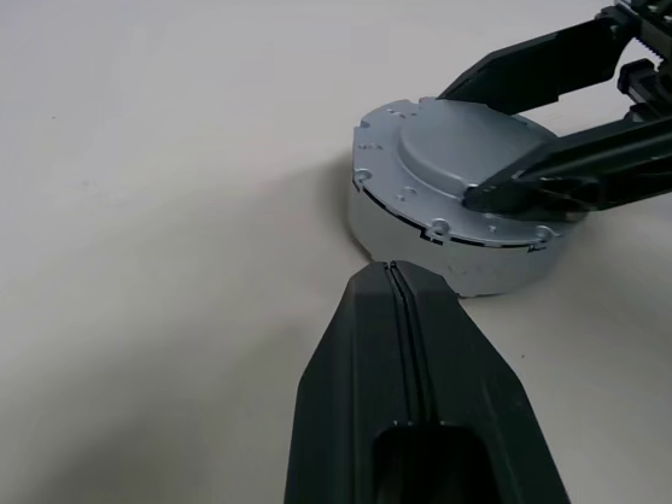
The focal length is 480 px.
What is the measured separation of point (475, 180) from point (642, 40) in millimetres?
81

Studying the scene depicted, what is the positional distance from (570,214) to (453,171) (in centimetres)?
4.0

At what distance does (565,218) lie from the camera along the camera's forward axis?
0.155 metres

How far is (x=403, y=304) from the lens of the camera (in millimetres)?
74

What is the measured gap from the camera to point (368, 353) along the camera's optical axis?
0.214 ft

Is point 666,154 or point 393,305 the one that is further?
point 666,154

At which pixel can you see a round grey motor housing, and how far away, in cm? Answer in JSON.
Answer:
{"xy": [407, 234], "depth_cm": 15.9}

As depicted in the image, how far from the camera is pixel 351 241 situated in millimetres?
192

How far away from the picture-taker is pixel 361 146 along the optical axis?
183 millimetres

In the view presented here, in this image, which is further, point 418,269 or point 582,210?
point 582,210

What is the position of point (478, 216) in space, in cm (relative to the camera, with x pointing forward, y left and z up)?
(15.7, -4.7, 1.2)

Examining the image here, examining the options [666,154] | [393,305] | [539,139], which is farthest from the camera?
[539,139]

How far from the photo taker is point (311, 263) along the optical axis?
0.594 feet

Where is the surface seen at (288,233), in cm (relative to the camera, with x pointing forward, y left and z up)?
(18.9, 1.9, 0.8)

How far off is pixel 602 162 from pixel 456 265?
53mm

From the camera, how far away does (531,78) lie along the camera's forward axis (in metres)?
0.187

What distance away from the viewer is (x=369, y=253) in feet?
0.619

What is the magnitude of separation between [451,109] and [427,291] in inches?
5.35
